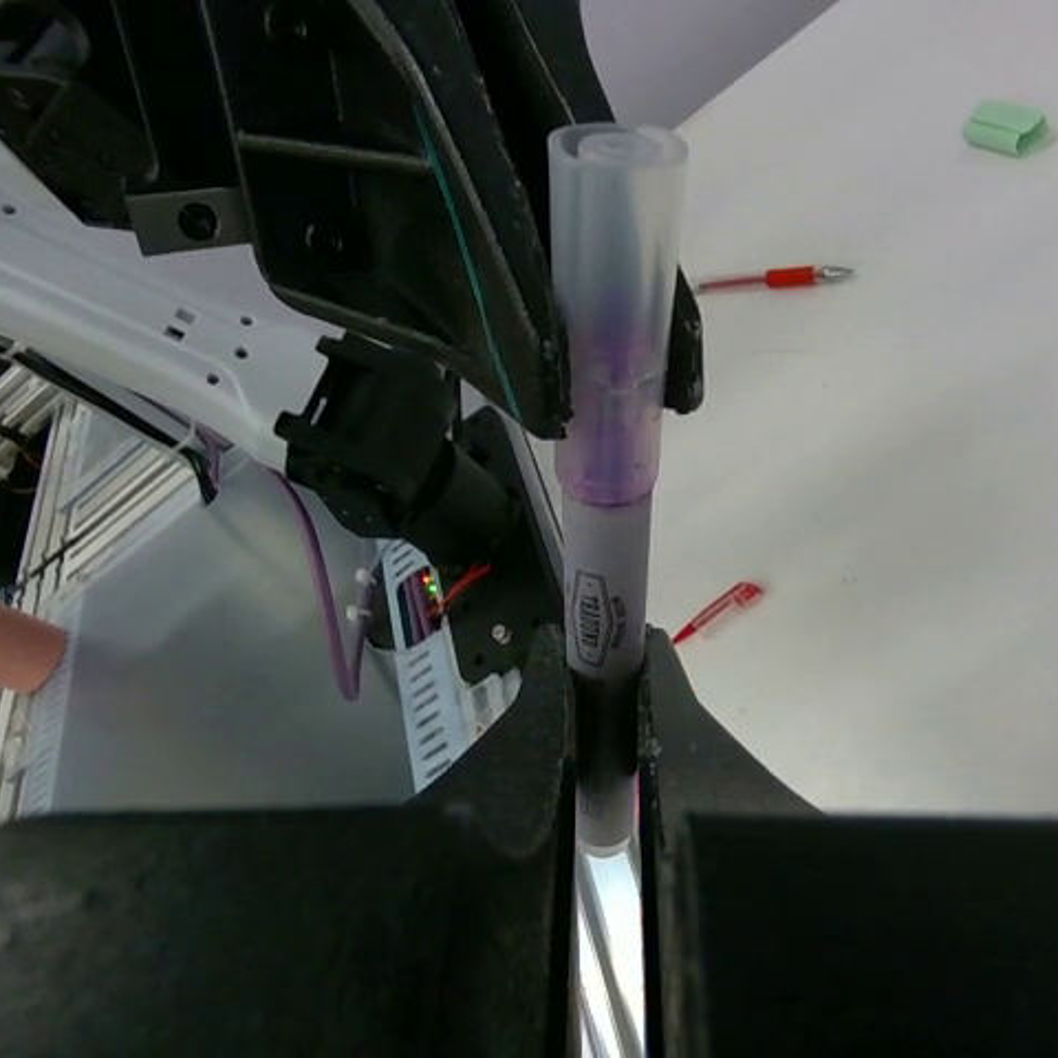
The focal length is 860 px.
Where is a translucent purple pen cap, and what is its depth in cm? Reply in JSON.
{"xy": [616, 177], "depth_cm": 7.8}
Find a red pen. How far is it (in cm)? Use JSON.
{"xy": [812, 274], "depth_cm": 49.5}
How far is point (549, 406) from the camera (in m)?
0.092
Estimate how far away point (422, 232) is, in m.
0.113
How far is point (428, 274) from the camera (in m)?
0.115
